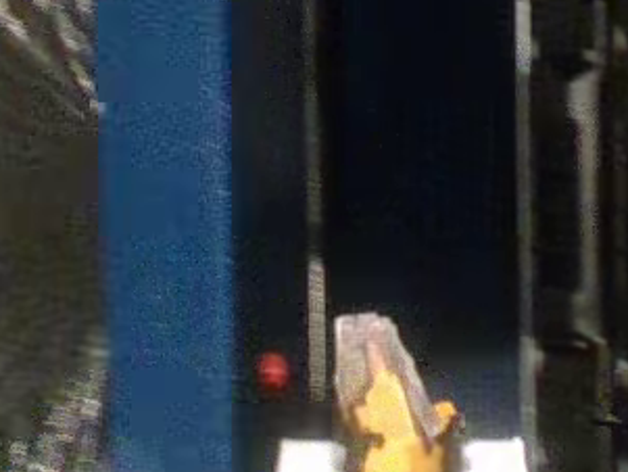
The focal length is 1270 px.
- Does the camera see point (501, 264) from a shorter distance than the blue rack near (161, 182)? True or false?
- True.
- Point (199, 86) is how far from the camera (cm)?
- Estimated at 44.1 cm.
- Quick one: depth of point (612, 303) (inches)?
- Roughly 12.6 in.
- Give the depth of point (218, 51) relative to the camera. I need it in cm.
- The depth is 44.3 cm.
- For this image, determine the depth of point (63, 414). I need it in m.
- I'd say 0.362 m.
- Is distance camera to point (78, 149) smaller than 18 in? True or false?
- True.
